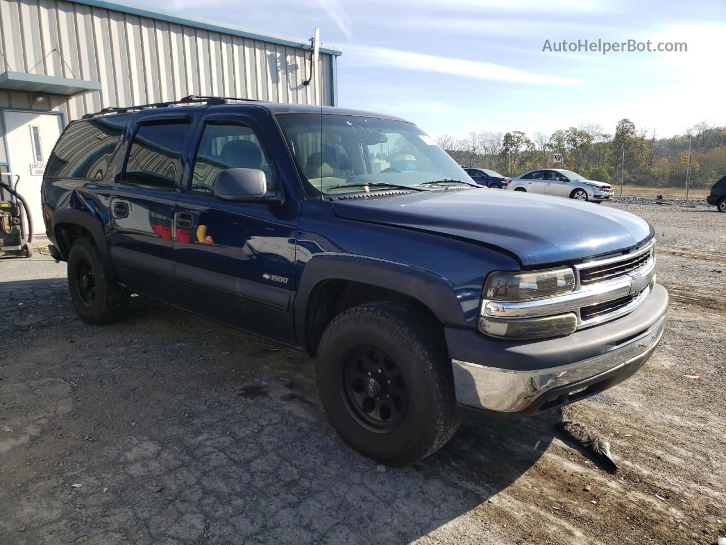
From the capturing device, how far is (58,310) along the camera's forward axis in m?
5.52

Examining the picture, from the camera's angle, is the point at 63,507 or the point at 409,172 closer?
the point at 63,507

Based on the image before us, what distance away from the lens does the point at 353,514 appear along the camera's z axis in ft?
7.92

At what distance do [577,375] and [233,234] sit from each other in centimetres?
215

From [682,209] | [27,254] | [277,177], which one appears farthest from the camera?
[682,209]

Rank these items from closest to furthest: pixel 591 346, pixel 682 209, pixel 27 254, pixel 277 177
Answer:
pixel 591 346 < pixel 277 177 < pixel 27 254 < pixel 682 209

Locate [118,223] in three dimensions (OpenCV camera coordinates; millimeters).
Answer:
(-2038, -404, 4355)

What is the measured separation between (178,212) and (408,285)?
202 centimetres

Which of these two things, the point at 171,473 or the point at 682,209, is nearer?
the point at 171,473

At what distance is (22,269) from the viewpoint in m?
7.61

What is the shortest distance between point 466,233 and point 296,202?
1072mm

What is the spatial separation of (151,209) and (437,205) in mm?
2275

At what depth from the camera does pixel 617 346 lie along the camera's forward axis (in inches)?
98.1

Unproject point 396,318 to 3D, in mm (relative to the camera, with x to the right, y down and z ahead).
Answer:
(163, 221, 2531)

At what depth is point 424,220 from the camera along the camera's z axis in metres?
2.61

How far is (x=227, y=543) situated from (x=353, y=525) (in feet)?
1.80

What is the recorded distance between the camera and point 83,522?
2332mm

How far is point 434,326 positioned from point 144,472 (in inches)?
66.1

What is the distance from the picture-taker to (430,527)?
234 centimetres

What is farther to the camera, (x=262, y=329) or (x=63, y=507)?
(x=262, y=329)

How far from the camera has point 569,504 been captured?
8.18 ft

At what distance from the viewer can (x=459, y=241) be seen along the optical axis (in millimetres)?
2410

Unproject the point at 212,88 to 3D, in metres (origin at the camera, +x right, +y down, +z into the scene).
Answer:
(-3.70, -4.54, 12.89)
